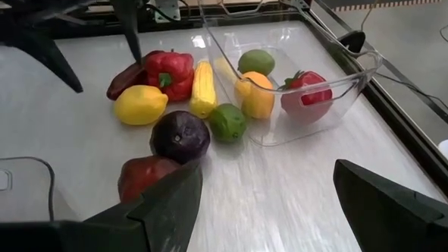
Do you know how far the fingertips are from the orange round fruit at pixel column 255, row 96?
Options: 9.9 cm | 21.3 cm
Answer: 21.3 cm
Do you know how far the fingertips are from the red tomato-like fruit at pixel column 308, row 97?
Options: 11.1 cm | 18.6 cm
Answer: 18.6 cm
